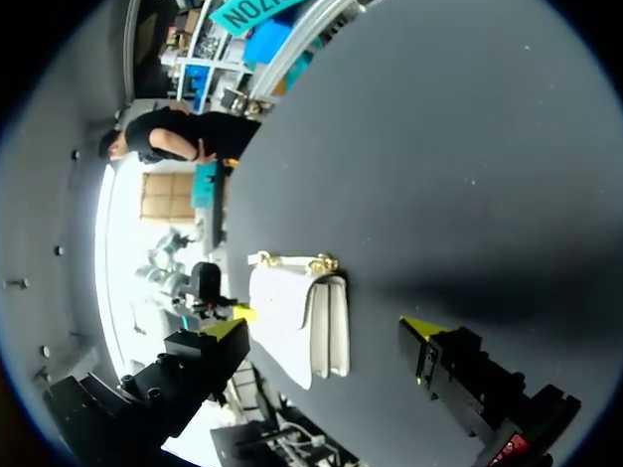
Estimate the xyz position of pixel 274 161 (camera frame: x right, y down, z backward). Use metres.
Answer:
(-0.077, -0.150, -0.418)

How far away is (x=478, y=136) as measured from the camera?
10.6cm

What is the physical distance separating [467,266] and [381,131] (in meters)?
0.150

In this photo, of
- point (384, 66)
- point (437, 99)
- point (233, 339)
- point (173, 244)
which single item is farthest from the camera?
point (173, 244)

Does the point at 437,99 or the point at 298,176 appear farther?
the point at 298,176

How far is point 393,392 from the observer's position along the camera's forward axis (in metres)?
0.157

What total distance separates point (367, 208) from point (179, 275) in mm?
420

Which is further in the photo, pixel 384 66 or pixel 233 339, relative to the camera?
pixel 384 66

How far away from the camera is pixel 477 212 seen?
0.113 m

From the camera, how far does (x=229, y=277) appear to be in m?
0.811

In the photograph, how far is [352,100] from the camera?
22.2 cm

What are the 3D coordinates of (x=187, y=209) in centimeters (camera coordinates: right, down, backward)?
(-190.7, -38.7, -282.0)

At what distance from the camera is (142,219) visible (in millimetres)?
2445

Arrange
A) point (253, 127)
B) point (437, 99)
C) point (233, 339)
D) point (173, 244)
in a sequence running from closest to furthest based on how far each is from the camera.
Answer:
point (233, 339) → point (437, 99) → point (253, 127) → point (173, 244)

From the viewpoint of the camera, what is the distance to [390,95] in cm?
17.3

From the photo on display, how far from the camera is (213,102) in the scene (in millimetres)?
2752

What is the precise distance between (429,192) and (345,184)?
10.6cm

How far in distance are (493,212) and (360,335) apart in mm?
177

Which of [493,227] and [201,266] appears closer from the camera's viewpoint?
[493,227]

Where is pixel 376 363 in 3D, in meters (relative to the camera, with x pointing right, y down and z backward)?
(0.066, 0.135, -0.182)

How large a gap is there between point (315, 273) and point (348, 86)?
0.243m

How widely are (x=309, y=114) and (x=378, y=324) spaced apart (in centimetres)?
31.6

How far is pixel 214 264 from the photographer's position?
403 millimetres
